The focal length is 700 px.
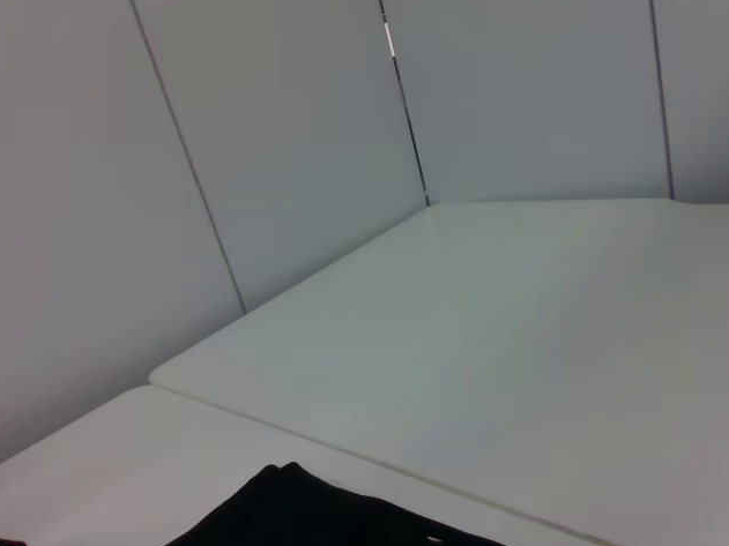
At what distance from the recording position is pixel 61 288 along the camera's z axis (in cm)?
82.3

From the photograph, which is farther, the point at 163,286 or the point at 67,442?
the point at 163,286

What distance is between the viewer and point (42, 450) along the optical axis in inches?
29.38

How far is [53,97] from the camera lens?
788 mm

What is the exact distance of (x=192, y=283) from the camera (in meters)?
0.931

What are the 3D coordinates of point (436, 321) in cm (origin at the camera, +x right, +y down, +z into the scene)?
(7.9, 5.4, 77.3)

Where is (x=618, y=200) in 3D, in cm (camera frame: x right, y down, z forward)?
(35.1, -10.1, 96.9)

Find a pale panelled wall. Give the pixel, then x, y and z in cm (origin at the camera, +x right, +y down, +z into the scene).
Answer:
(287, 148), at (-11.0, -17.7, 99.6)

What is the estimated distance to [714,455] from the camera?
18.32 inches

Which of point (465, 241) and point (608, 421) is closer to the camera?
point (608, 421)

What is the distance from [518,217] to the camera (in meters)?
1.023

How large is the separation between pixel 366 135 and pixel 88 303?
18.98 inches

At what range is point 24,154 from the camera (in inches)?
30.58

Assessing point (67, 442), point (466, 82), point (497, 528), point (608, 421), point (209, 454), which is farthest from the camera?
point (466, 82)

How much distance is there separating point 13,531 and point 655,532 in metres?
0.522

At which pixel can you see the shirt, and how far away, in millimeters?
[310,517], 514 millimeters

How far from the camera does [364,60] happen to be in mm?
1063

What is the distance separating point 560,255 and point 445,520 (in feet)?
1.505

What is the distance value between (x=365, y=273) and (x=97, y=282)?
349 millimetres
